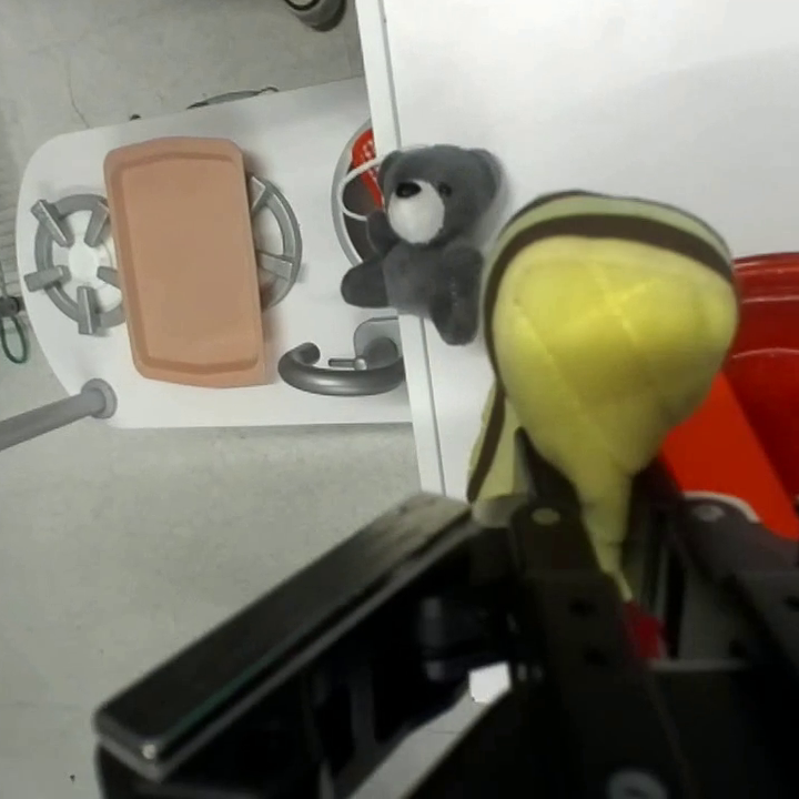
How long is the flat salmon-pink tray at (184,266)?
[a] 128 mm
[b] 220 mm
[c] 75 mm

b

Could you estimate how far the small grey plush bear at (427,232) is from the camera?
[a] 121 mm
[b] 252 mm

b

